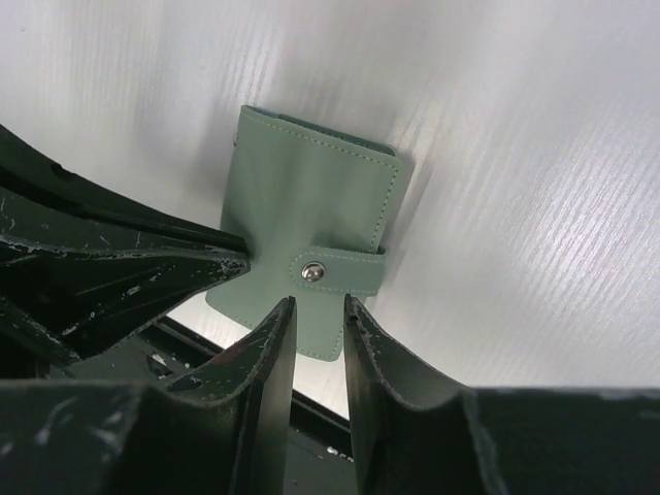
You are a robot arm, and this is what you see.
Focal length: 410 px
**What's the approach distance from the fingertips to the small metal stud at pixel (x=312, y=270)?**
25 millimetres.

